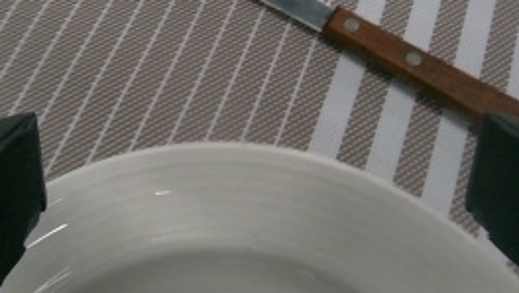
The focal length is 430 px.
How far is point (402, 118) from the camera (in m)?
0.171
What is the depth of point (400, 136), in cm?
16.9
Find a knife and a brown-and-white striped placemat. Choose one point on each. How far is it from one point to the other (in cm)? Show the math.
Knife: pixel (464, 95), depth ≈ 15.9 cm
Brown-and-white striped placemat: pixel (115, 46), depth ≈ 18.1 cm
Offset across the image ≈ 13.8 cm
Depth offset = 18.1 - 15.9 = 2.2 cm
Total distance = √(offset across the image² + depth offset²) = √(13.8² + 2.2²) = 14.0 cm
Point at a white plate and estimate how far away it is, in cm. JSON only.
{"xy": [209, 238], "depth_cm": 12.6}
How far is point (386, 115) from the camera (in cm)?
17.2
